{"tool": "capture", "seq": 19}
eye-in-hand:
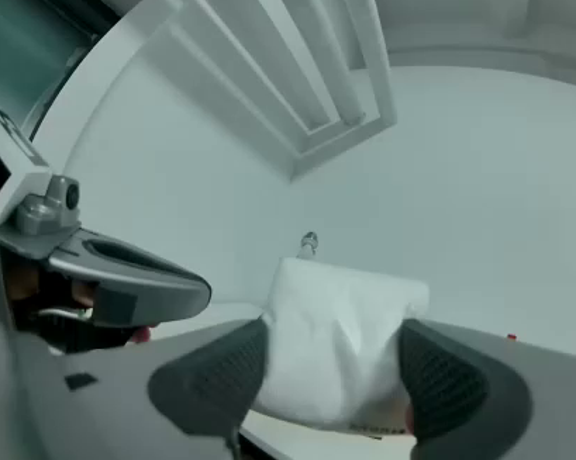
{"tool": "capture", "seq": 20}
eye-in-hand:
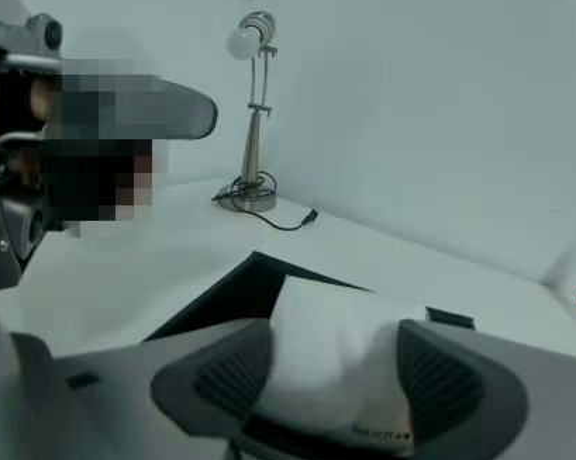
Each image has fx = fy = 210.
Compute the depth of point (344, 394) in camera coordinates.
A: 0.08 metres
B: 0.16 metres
A
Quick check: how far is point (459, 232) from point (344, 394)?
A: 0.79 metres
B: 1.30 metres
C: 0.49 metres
C
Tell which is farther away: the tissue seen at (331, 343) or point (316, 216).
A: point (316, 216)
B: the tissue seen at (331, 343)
A
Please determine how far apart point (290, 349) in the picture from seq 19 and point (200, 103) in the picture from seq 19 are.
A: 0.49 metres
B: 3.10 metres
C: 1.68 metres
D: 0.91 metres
D
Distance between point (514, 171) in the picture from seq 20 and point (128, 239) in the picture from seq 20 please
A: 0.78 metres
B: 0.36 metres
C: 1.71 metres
A
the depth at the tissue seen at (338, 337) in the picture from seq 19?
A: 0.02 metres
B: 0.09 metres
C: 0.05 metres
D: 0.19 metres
B
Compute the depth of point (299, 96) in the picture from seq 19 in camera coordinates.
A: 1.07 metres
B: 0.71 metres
A
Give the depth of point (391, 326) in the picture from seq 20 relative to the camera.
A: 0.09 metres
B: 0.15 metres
A
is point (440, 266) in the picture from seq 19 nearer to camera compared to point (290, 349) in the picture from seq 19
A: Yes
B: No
B
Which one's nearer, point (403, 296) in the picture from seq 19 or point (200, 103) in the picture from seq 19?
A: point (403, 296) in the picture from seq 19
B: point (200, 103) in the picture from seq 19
A
